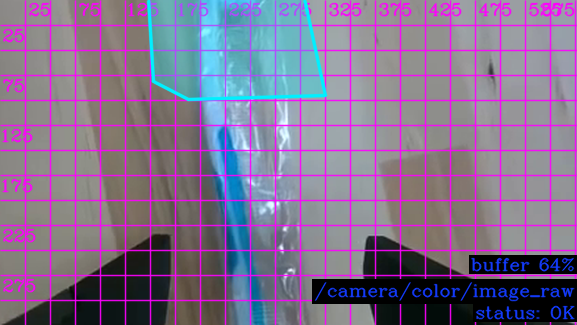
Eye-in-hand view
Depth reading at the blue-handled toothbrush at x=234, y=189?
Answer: About 12.2 cm from the camera.
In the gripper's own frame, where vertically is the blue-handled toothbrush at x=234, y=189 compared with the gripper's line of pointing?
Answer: Go 1.0 cm up.
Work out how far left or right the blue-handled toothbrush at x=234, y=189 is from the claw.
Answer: I'd say 0.9 cm left.
